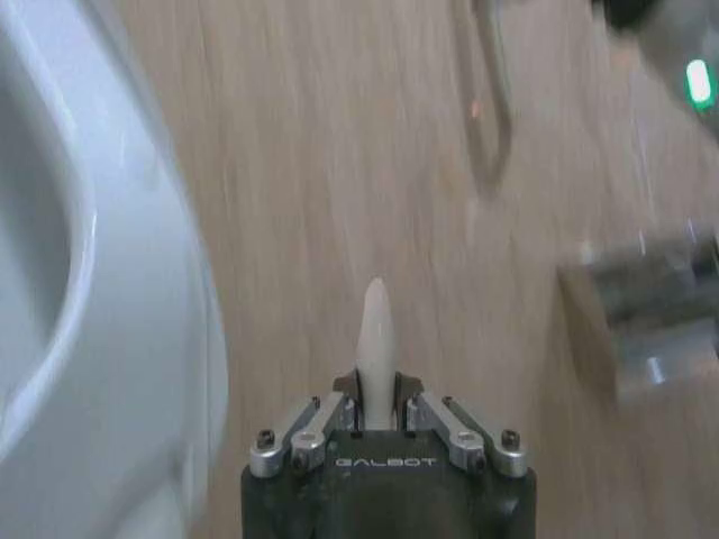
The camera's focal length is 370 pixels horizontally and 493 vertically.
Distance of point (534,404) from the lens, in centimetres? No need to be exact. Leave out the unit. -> 50
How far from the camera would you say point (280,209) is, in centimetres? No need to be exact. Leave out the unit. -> 55
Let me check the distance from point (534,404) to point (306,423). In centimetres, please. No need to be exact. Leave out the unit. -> 45
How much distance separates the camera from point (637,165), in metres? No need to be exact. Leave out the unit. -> 0.48
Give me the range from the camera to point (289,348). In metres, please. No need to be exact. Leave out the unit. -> 0.54
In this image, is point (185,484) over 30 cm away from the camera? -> no
